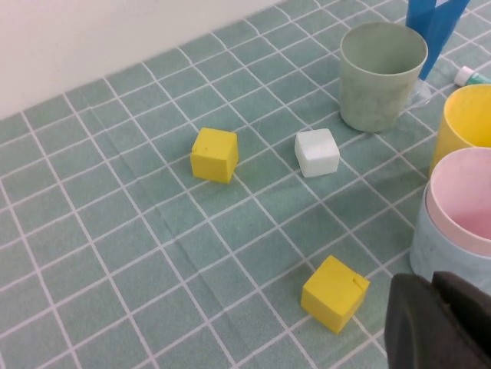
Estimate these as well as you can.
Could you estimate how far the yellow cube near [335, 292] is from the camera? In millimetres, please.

338 millimetres.

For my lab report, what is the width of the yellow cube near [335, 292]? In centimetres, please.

4 centimetres.

